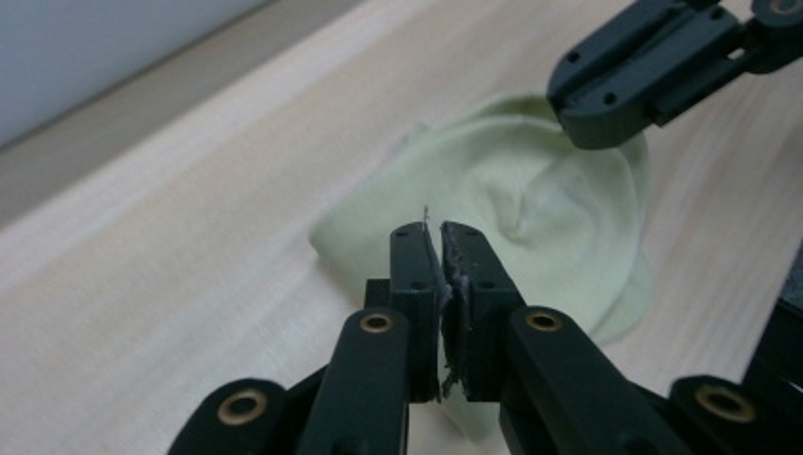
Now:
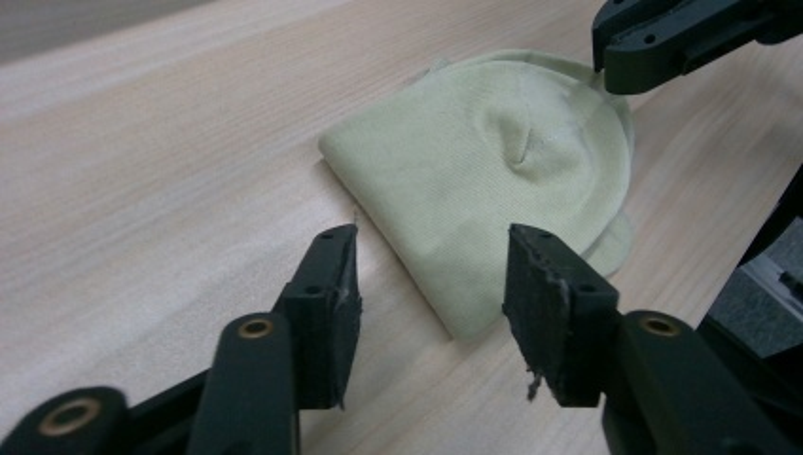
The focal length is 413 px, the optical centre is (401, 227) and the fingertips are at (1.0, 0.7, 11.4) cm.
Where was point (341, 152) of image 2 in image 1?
[332, 249]
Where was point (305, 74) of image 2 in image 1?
[288, 167]
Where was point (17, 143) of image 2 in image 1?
[31, 302]
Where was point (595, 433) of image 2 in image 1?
out of view
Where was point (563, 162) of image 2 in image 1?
[561, 224]
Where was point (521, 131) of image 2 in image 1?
[512, 198]
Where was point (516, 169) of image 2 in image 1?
[513, 239]
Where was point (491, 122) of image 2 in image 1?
[480, 192]
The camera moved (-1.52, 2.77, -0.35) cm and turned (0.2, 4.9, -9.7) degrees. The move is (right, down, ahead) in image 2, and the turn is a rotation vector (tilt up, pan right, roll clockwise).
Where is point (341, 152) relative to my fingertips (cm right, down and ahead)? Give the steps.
In image 1: (332, 249)
Lens distortion: small
Without the rotation = (332, 249) rotated by (-0.2, -4.9, 9.7) degrees = (292, 236)
Shift in y = 236 - 152 = 84 px
Pixels from centre = 236 - 227 = 9 px
Depth = (focal length × move down - pixels from centre × move ahead) / shift = (413 × 2.77 - 9 × (-0.35)) / 84 = (1144.01 - (-3.15)) / 84 = 1147.16 / 84 = 13.7 cm
Right of the camera = (x - centre x) × depth / focal length = (341 - 401) × 13.7 / 413 = -2.0 cm
Down from the camera = (y - centre y) × depth / focal length = (152 - 227) × 13.7 / 413 = -2.5 cm
From the fingertips = (right, down, depth) - fingertips = (-2.0, -2.5, 13.7) - (1.0, 0.7, 11.4) = (-3.0, -3.2, 2.3) cm
Between the fingers? no
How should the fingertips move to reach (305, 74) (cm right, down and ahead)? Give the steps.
In image 1: (288, 167)
Lens distortion: small
Without the rotation = (288, 167) rotated by (-0.2, -4.9, 9.7) degrees = (261, 145)
Shift in y = 145 - 74 = 71 px
Pixels from centre = 145 - 227 = -82 px
Depth = (focal length × move down - pixels from centre × move ahead) / shift = (413 × 2.77 - (-82) × (-0.35)) / 71 = (1144.01 - 28.7) / 71 = 1115.31 / 71 = 15.7 cm
Right of the camera = (x - centre x) × depth / focal length = (305 - 401) × 15.7 / 413 = -3.6 cm
Down from the camera = (y - centre y) × depth / focal length = (74 - 227) × 15.7 / 413 = -5.8 cm
From the fingertips = (right, down, depth) - fingertips = (-3.6, -5.8, 15.7) - (1.0, 0.7, 11.4) = (-4.6, -6.5, 4.3) cm
Between the fingers? no
